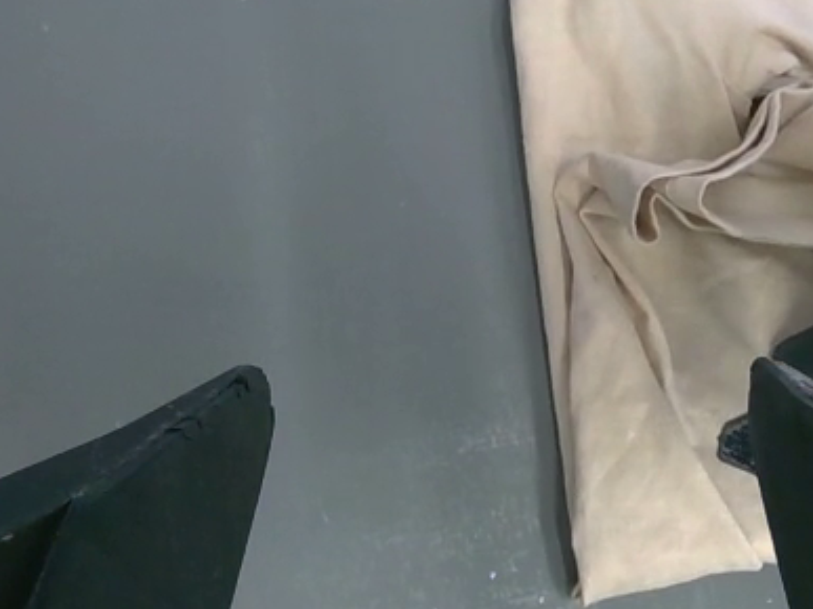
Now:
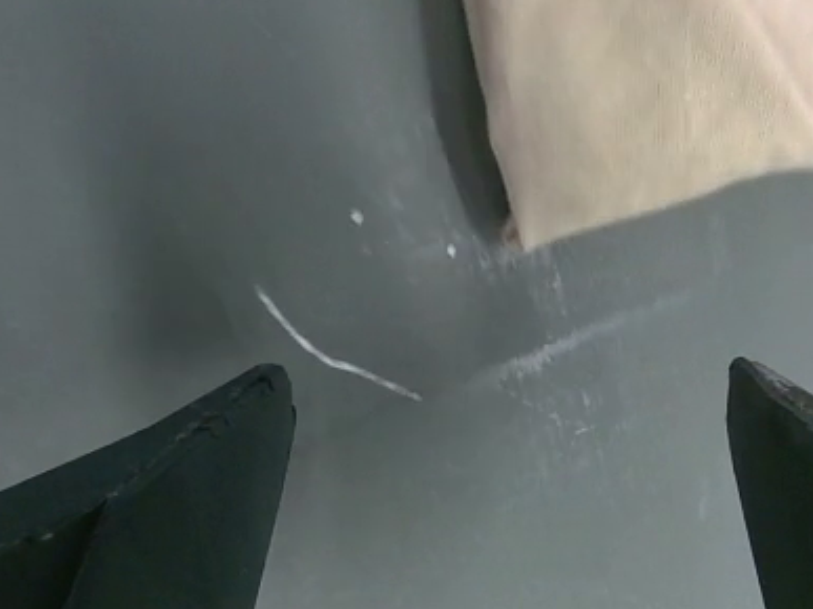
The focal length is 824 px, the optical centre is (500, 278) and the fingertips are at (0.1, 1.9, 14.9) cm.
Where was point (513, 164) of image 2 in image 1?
[583, 556]
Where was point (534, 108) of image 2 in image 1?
[598, 527]
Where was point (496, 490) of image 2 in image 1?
out of view
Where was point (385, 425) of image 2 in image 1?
out of view
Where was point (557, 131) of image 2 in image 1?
[608, 540]
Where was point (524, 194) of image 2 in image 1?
[587, 573]
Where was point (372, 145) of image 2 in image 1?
[505, 535]
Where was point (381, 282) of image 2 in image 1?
out of view
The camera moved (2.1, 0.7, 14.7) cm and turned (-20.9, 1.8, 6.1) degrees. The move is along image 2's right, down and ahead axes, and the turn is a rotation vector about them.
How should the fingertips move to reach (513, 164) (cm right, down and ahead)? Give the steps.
In image 1: (583, 556)
Lens distortion: small
With the camera's turn undone = (583, 556) rotated by (20.9, -1.8, -6.1) degrees = (565, 237)
Disparity in y = 237 - 164 = 73 px
Pixels from centre = 237 - 278 = -41 px
Depth = (focal length * move down - pixels from centre * move ahead) / disparity = (824 * 0.7 - (-41) * 14.7) / 73 = (576.8 - (-602.7)) / 73 = 1179.5 / 73 = 16.2 cm
Right of the camera = (x - centre x) * depth / focal length = (513 - 500) * 16.2 / 824 = 0.3 cm
Down from the camera = (y - centre y) * depth / focal length = (164 - 278) * 16.2 / 824 = -2.2 cm
Offset = (right, down, depth) - fingertips = (0.3, -2.2, 16.2) - (0.1, 1.9, 14.9) = (0.2, -4.1, 1.3) cm
Between the fingers? no
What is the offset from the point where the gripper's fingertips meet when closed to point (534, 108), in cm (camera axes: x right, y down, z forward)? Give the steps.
In image 1: (598, 527)
Lens distortion: small
With the camera's turn undone = (598, 527) rotated by (20.9, -1.8, -6.1) degrees = (577, 209)
Disparity in y = 209 - 108 = 101 px
Pixels from centre = 209 - 278 = -69 px
Depth = (focal length * move down - pixels from centre * move ahead) / disparity = (824 * 0.7 - (-69) * 14.7) / 101 = (576.8 - (-1014.3)) / 101 = 1591.1 / 101 = 15.8 cm
Right of the camera = (x - centre x) * depth / focal length = (534 - 500) * 15.8 / 824 = 0.7 cm
Down from the camera = (y - centre y) * depth / focal length = (108 - 278) * 15.8 / 824 = -3.3 cm
Offset = (right, down, depth) - fingertips = (0.7, -3.3, 15.8) - (0.1, 1.9, 14.9) = (0.6, -5.2, 0.9) cm
Between the fingers? no
